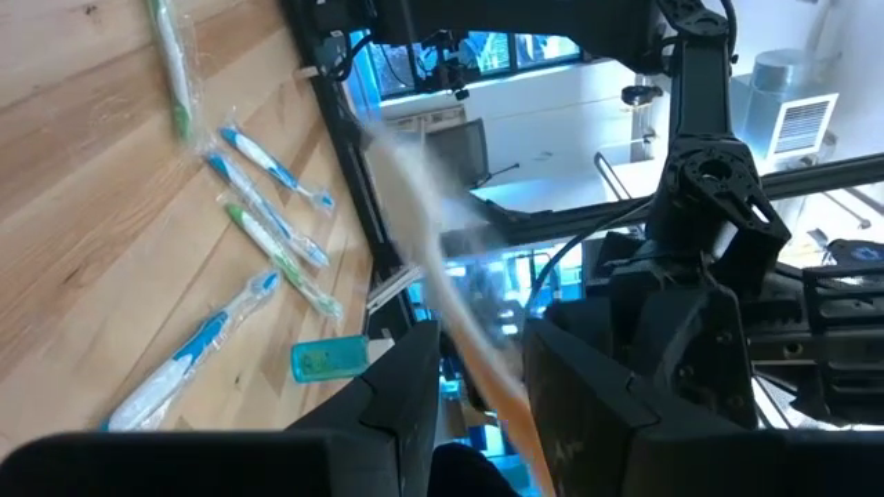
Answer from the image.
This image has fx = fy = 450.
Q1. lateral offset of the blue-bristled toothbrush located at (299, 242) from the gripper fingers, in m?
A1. left 0.154

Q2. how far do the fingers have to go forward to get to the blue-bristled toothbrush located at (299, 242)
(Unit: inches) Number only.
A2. 12.5

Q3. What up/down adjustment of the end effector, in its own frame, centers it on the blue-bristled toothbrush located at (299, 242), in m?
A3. down 0.084

